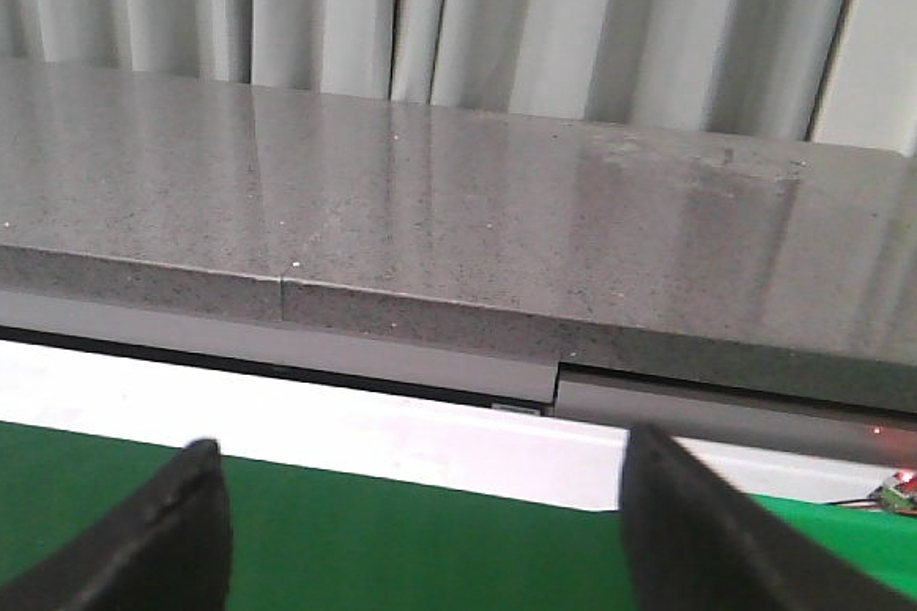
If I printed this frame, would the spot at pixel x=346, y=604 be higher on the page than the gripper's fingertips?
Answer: No.
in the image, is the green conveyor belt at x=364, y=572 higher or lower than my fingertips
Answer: Lower.
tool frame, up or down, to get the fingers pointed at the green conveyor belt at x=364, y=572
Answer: Down.
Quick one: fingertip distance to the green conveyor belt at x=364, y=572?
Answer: About 29.2 centimeters.
